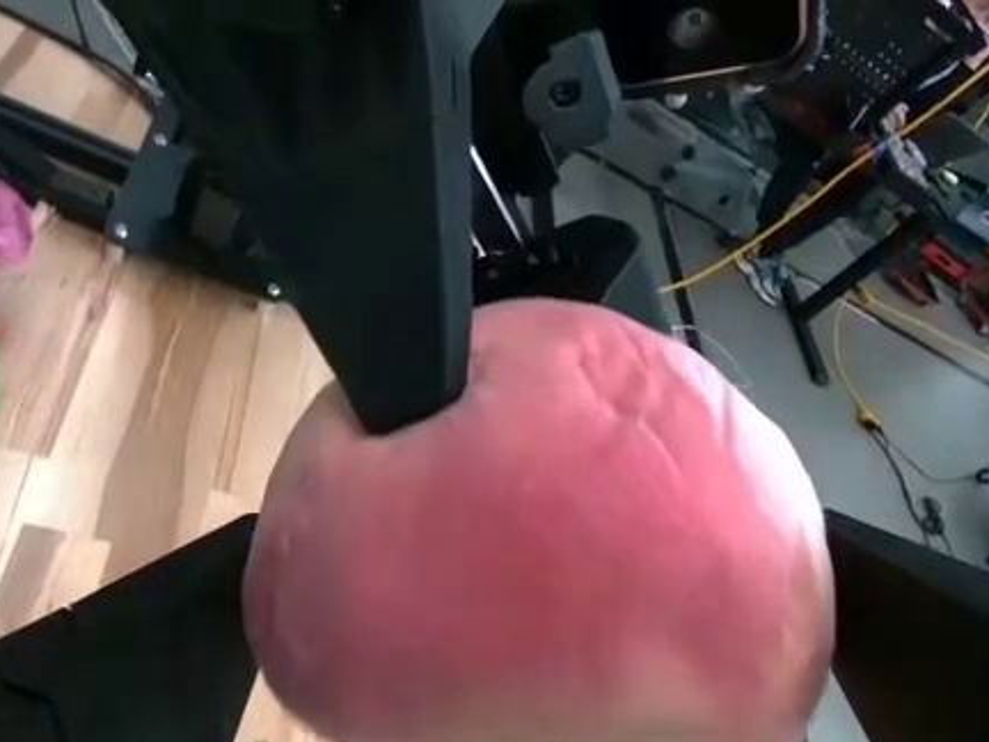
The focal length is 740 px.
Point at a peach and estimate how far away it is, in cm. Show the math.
Pixel: (541, 580)
Endpoints: (284, 453), (824, 674)
Apparent span = √((824 - 284)² + (674 - 453)²) = 583 px
Real span ≈ 7.0 cm
Distance from the camera = focal length · real span / apparent span = 740 · 7.0 / 583 = 8.9 cm
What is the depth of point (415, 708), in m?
0.08
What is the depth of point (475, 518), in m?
0.08
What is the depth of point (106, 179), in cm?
51.0
